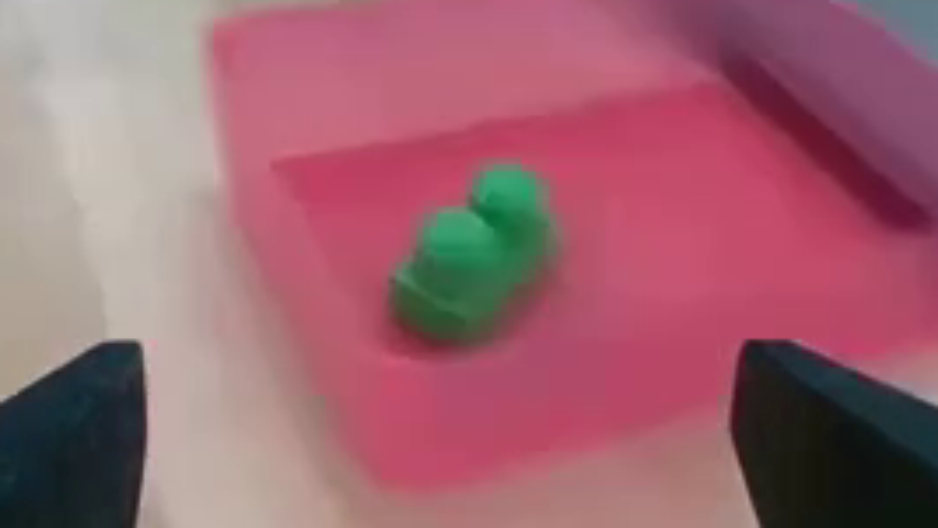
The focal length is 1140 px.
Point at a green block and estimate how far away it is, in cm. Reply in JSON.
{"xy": [484, 250], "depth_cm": 35.9}
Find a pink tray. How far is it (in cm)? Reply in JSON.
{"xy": [803, 197], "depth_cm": 43.9}
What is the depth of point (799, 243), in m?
0.42
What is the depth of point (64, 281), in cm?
39.1
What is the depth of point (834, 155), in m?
0.45
